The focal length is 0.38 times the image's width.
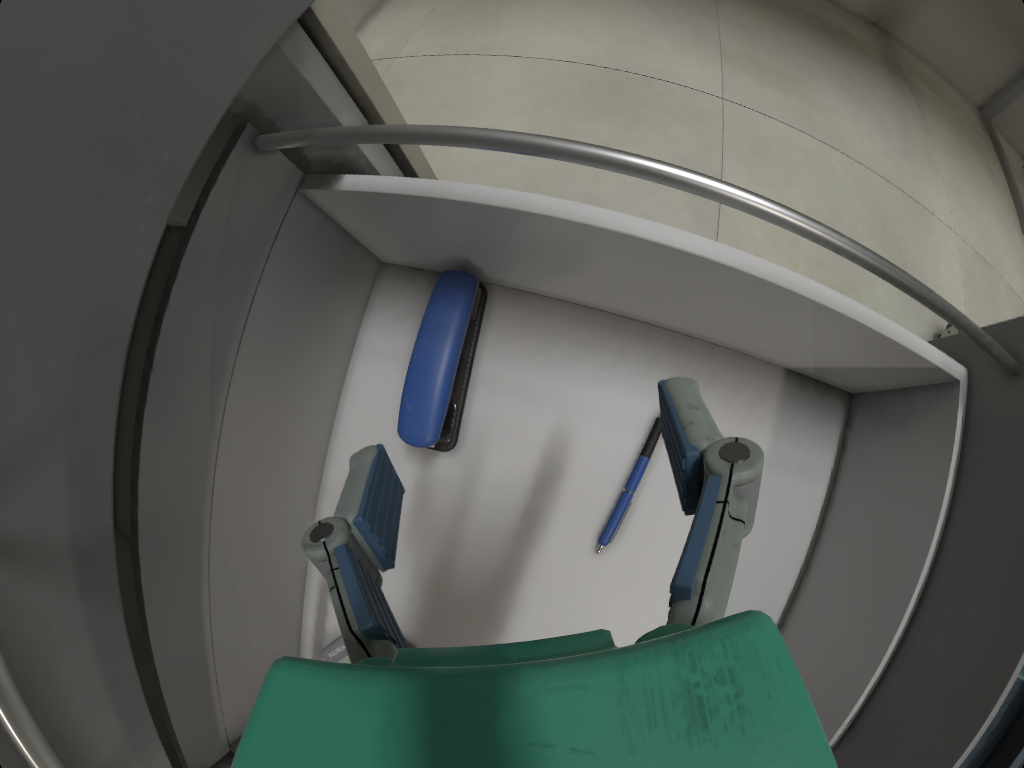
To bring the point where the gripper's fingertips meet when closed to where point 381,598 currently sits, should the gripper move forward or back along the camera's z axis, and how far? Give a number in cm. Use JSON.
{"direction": "back", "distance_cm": 4.1}

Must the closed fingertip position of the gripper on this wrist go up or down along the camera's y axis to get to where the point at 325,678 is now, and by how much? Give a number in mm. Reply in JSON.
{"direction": "down", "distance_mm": 17}

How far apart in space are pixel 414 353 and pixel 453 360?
3.0 centimetres

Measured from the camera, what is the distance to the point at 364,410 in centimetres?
33.6

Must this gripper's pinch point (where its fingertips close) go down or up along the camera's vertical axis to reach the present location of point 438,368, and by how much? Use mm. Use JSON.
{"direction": "up", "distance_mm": 33}

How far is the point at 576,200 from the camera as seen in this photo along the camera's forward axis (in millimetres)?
520

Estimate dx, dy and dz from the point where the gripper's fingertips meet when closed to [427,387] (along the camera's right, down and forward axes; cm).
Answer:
(-6.4, -2.0, 14.4)

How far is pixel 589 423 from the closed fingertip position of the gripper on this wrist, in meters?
0.195

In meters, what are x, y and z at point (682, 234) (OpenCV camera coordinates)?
(0.087, -0.076, 0.173)

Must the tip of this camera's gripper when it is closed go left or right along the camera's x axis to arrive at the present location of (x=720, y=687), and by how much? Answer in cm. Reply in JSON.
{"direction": "right", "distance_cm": 1.8}

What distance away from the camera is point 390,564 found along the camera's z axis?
0.333ft

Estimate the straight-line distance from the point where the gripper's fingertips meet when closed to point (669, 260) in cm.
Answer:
13.6

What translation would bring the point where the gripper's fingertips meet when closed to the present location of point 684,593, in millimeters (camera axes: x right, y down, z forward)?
(26, 14, -70)

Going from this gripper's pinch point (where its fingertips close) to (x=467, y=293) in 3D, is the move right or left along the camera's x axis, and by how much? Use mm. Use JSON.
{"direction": "left", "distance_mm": 37}

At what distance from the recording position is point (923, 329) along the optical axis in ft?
1.375

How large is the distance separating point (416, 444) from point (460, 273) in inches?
5.31

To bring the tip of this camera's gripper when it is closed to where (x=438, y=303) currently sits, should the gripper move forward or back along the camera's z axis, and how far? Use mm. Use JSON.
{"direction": "forward", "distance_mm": 158}

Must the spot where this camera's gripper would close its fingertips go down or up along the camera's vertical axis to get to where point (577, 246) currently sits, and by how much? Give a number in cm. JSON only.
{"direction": "up", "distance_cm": 10.1}

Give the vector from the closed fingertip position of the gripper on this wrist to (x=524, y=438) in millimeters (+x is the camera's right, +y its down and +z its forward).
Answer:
(7, 23, 191)
